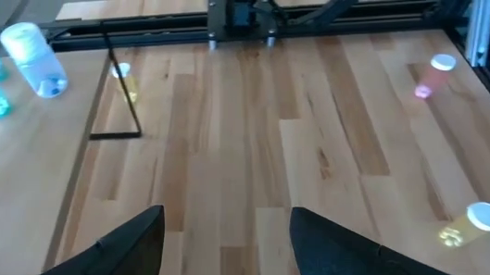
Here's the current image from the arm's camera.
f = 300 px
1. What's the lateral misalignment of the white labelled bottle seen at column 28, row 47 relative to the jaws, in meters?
0.163 meters to the left
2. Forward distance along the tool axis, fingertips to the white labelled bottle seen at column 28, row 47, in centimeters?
17.9 centimeters
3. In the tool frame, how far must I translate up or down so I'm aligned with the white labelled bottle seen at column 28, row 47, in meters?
0.067 meters up
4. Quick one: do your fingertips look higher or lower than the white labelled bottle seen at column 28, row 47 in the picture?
lower
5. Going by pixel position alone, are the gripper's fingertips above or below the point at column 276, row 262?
above
